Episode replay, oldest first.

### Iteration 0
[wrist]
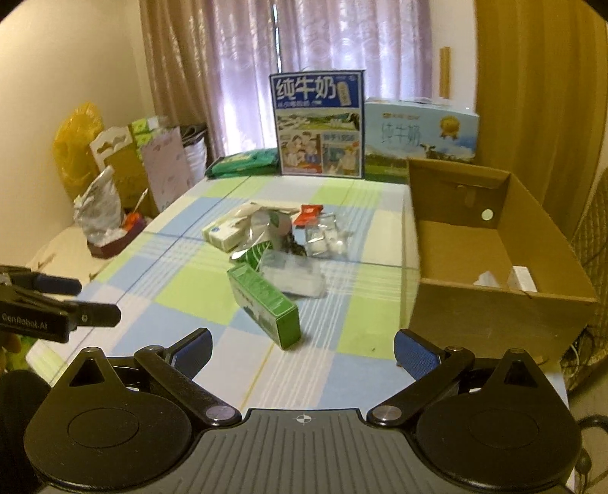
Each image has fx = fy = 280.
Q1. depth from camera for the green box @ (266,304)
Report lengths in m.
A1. About 0.313 metres.

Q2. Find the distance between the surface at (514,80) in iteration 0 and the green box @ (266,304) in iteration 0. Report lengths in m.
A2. About 0.830 metres.


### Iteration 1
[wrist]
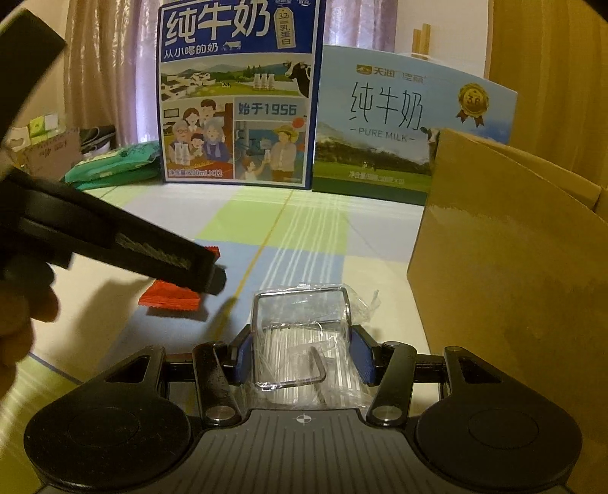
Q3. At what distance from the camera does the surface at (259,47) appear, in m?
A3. About 0.273 metres.

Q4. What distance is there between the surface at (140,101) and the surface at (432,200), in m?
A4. About 1.490 metres.

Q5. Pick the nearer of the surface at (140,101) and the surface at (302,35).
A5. The surface at (302,35).


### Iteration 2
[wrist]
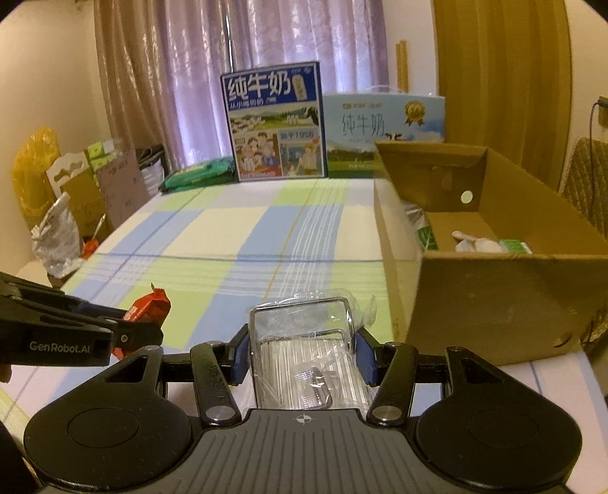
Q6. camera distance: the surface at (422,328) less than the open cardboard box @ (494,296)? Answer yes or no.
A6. No.

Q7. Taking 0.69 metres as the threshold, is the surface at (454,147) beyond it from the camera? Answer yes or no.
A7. No.

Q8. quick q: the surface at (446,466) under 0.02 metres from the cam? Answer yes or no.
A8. No.

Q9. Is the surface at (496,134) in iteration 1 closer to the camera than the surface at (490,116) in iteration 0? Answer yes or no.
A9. Yes.

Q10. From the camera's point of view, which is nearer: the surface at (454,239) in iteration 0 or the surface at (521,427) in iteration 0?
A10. The surface at (521,427) in iteration 0.

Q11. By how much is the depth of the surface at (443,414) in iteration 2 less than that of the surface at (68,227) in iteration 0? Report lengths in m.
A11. 1.276 metres.

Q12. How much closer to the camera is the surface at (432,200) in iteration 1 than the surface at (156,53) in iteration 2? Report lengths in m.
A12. 1.005 metres.

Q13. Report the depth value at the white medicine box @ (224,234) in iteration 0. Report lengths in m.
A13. About 0.500 metres.

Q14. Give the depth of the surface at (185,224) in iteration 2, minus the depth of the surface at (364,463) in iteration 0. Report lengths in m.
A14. 0.489 metres.

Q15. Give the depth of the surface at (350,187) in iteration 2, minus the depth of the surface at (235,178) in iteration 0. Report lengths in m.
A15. -0.165 metres.

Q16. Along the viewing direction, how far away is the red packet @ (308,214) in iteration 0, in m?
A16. About 0.539 metres.

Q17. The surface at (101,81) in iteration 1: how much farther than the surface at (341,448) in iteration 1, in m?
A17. About 0.990 metres.

